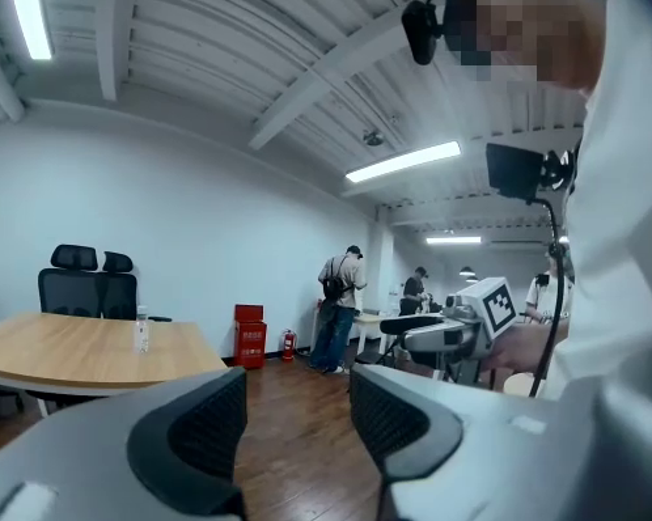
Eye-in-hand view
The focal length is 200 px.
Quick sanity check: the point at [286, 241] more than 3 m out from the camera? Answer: No.
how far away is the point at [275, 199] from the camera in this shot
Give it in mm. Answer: 1999 mm.
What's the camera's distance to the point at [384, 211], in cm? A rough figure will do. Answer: 312 cm.
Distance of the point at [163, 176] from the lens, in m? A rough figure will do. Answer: 1.29 m.
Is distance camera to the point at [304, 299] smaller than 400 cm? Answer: Yes.
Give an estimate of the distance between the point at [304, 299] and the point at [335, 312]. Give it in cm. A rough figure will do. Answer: 62 cm.
